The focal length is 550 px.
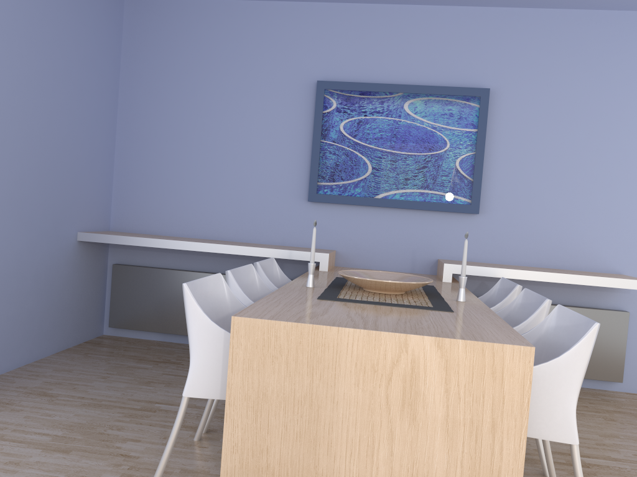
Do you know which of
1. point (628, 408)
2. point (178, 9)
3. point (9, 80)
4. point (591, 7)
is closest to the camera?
point (9, 80)

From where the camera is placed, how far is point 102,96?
4.15 metres

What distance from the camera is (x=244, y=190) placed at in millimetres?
4270

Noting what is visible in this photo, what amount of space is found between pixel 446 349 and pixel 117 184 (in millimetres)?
3392

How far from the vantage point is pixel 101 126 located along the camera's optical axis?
4160mm

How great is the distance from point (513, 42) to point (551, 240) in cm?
145

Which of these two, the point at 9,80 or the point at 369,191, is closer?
the point at 9,80

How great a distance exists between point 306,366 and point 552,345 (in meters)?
1.10

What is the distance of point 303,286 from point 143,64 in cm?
257

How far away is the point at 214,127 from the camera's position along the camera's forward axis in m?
4.28

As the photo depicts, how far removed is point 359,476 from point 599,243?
2.91m

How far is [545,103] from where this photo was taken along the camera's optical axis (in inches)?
156

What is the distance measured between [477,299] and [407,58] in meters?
2.05

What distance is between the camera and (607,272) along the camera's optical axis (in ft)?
12.9

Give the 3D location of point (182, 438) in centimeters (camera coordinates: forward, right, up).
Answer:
(258, -64, -93)

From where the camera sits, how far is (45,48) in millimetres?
3446

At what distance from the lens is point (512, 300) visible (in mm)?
3076

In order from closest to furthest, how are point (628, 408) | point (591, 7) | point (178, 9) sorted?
point (628, 408) → point (591, 7) → point (178, 9)

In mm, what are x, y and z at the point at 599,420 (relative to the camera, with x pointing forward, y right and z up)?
(3296, 1682, -1087)

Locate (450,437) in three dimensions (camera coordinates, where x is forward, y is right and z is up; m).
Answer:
(1.81, 0.43, -0.65)

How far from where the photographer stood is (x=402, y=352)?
1.82 m

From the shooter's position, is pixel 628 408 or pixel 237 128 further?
pixel 237 128

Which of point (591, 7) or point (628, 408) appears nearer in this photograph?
point (628, 408)
